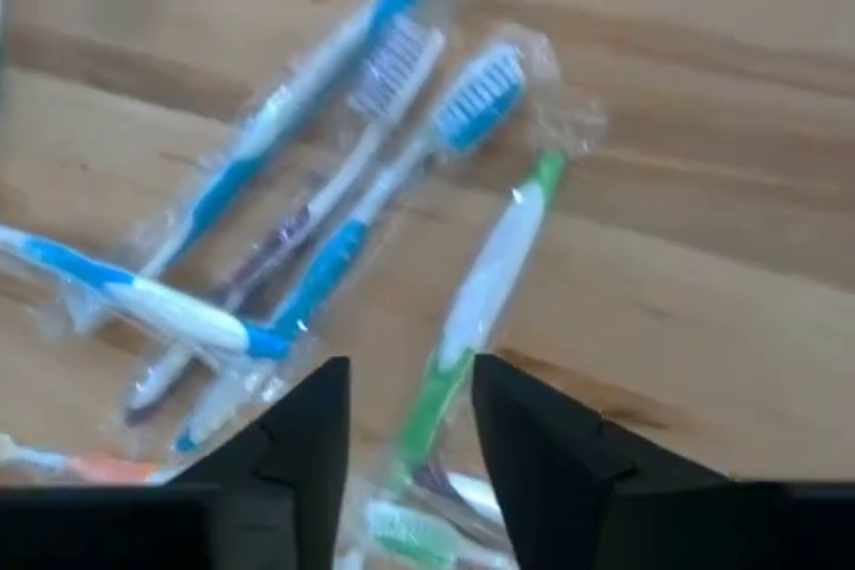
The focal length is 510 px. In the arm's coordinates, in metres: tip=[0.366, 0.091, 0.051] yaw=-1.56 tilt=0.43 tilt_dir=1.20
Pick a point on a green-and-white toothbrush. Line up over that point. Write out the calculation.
Green-and-white toothbrush: at (478, 309)
Where the gripper would land: (473, 314)
Gap right in the picture ≈ 0.002 m
Gap up in the picture ≈ 0.002 m
Picture right, in the arm's axes = (cos(yaw), sin(yaw)) = (cos(-1.56), sin(-1.56)) = (0.011, -1.000)
Picture up, in the arm's axes = (-sin(yaw), cos(yaw)) = (1.000, 0.011)
Move = gap right × picture right + gap up × picture up = 0.002 × (0.011, -1.000) + 0.002 × (1.000, 0.011) = (0.002, -0.002) m
Target = tip + move = (0.366, 0.091) + (0.002, -0.002) = (0.368, 0.089) m
Length of the move = √(0.002² + (-0.002)²) = 0.003 m
Lined up already (within 0.02 m)? 0.003 < 0.02, so yes
